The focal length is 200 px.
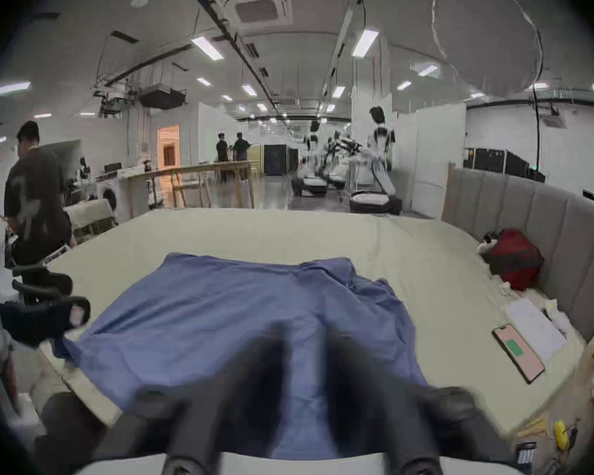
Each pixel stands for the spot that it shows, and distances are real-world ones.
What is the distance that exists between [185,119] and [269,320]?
25.333 feet

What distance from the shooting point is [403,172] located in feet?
10.224

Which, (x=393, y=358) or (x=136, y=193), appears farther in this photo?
(x=136, y=193)

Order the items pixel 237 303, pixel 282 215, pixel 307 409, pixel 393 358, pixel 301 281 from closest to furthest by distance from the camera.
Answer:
pixel 307 409 < pixel 393 358 < pixel 237 303 < pixel 301 281 < pixel 282 215

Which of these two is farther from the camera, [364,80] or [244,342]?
[364,80]

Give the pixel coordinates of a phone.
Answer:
(517,352)

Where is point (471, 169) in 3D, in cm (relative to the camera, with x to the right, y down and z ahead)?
(91.2, -35.9, 73.6)

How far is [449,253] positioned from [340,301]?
21.99 inches

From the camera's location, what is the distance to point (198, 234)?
769mm

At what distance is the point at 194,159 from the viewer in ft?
19.787

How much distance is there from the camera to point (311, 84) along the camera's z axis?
659.1cm

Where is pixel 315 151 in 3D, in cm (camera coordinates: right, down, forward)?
(34.3, -161.9, 350.6)

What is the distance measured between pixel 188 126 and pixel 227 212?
22.080 ft

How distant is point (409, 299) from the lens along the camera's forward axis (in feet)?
1.310

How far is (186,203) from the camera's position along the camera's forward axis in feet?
11.087

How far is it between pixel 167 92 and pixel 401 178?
23.109 feet

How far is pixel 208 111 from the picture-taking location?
5.944m

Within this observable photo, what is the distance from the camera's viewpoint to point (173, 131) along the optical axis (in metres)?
5.678
